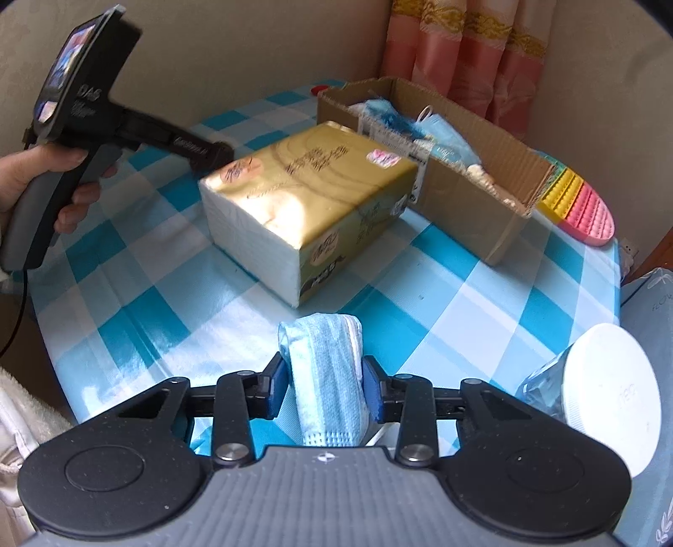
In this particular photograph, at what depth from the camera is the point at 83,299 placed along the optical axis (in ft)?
0.637

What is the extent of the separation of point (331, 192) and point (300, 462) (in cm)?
16.0

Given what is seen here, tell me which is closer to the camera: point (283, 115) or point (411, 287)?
point (411, 287)

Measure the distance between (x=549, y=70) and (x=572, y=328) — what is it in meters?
0.956

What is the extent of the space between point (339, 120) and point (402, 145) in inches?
2.80

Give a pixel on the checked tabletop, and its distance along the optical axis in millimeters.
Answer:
[484, 303], 222 millimeters

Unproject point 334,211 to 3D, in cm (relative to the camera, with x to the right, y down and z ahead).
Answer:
(0.6, -4.4, 17.6)

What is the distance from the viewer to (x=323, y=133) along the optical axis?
0.232m

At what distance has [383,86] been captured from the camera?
0.322m

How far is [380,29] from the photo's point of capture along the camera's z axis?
1.562ft

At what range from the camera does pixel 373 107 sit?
0.921 feet

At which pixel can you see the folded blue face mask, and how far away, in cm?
(326, 379), 11.9 cm

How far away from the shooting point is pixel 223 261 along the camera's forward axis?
0.742ft

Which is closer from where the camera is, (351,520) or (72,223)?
(351,520)

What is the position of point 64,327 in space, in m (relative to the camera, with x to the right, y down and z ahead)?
(-0.200, 0.030, 0.178)

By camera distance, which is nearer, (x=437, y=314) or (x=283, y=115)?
(x=437, y=314)

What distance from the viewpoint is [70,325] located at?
180mm

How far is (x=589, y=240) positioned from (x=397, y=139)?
0.931 ft

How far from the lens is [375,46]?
1.661 ft
